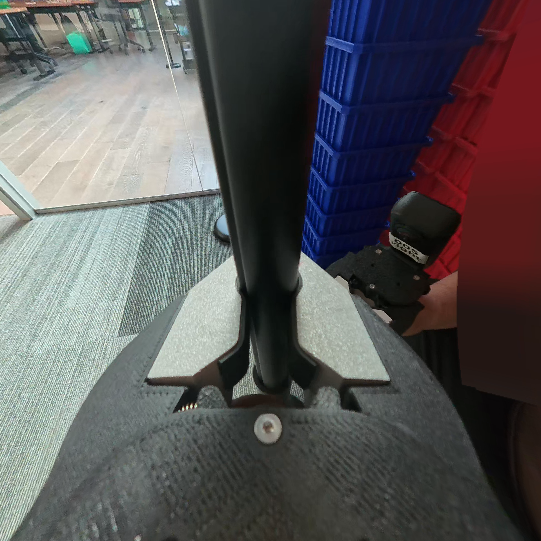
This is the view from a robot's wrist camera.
The camera sees point (17, 370) at a depth of 77.5 cm.
From the viewpoint of this photo, point (45, 6) is 367.7 cm away.
Along the camera's viewing axis, point (241, 306) is 8.8 cm out.
From the viewpoint of this photo, point (28, 168) is 164.5 cm away.
The picture puts point (50, 374) at a depth of 76.7 cm.
In the real scene, point (28, 168) and point (50, 374) are separated by 172.6 cm, point to point.
Between point (120, 274) and point (82, 44), the more distant from the lens is point (82, 44).
Point (241, 306) and point (120, 274) are 116.7 cm apart.
